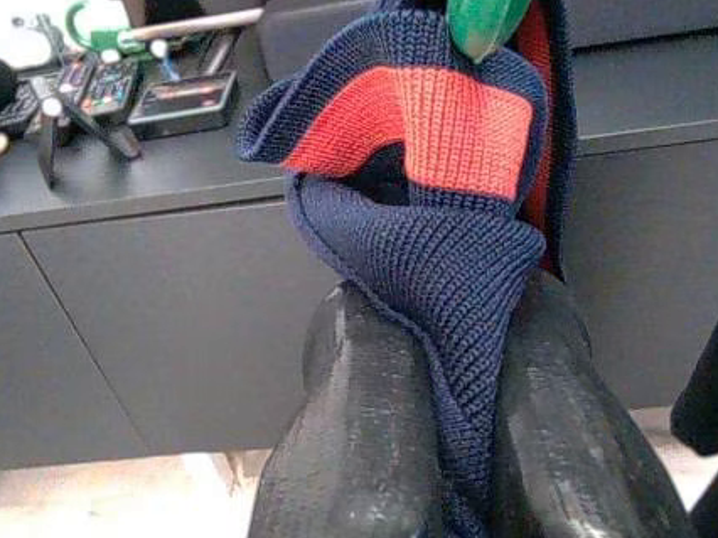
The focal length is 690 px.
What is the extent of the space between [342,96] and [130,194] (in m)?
0.563

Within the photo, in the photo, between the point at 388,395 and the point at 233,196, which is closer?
the point at 388,395

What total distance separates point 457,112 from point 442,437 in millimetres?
35

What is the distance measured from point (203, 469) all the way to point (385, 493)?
915 mm

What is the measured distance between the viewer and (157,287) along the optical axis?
652 millimetres

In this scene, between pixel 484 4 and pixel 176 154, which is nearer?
pixel 484 4

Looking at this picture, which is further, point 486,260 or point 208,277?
point 208,277

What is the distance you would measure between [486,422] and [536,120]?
0.035 m

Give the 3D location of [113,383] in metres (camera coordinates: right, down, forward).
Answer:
(-0.262, 0.123, 0.745)

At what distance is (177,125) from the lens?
681 mm

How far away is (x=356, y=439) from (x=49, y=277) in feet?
2.192

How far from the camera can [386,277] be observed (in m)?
0.073

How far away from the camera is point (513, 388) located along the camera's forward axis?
0.065m

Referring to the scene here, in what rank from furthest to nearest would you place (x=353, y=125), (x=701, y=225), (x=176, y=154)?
(x=176, y=154) → (x=701, y=225) → (x=353, y=125)

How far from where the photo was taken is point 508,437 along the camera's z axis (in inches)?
2.40

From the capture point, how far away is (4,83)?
0.766m

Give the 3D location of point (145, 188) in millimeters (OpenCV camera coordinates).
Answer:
(-187, -71, 610)

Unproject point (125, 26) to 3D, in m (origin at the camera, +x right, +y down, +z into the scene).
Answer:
(-0.292, -0.305, 0.869)

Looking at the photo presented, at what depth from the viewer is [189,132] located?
2.269 ft

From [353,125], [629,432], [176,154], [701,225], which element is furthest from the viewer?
[176,154]

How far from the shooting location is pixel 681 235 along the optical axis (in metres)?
0.544

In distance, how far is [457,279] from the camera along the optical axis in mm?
69
